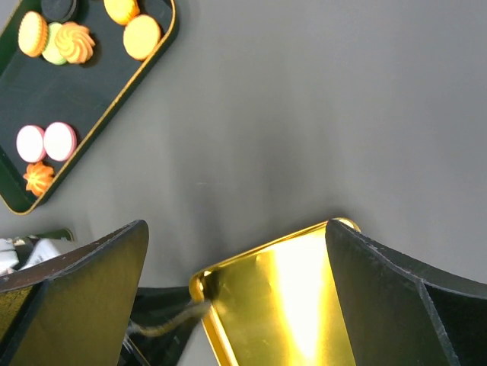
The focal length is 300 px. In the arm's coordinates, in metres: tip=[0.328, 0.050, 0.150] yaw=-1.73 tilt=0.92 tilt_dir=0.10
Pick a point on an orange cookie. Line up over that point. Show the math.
Orange cookie: at (142, 30)
Going straight down, the gripper lands at: (285, 208)
Offset right in the image ≈ -0.143 m
Offset up in the image ≈ 0.179 m
Image right, in the arm's axes = (cos(yaw), sin(yaw)) = (cos(-1.73), sin(-1.73)) = (-0.159, -0.987)
Image up, in the arm's axes = (-sin(yaw), cos(yaw)) = (0.987, -0.159)
Move = offset right × image right + offset up × image up = -0.143 × (-0.159, -0.987) + 0.179 × (0.987, -0.159) = (0.199, 0.113) m
Target = tip + move = (0.328, 0.050) + (0.199, 0.113) = (0.527, 0.163) m
Distance to move = √(0.199² + 0.113²) = 0.229 m
Lined up before moving (within 0.02 m)? 0.229 ≥ 0.02, so no
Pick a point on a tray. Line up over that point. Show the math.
Tray: at (275, 314)
Going straight down, the gripper lands at: (285, 208)
Offset right in the image ≈ -0.011 m
Offset up in the image ≈ -0.102 m
Image right, in the arm's axes = (cos(yaw), sin(yaw)) = (cos(-1.73), sin(-1.73)) = (-0.159, -0.987)
Image up, in the arm's axes = (-sin(yaw), cos(yaw)) = (0.987, -0.159)
Move = offset right × image right + offset up × image up = -0.011 × (-0.159, -0.987) + (-0.102) × (0.987, -0.159) = (-0.099, 0.027) m
Target = tip + move = (0.328, 0.050) + (-0.099, 0.027) = (0.229, 0.077) m
Distance to move = √((-0.099)² + 0.027²) = 0.103 m
Lined up before moving (within 0.02 m)? 0.103 ≥ 0.02, so no
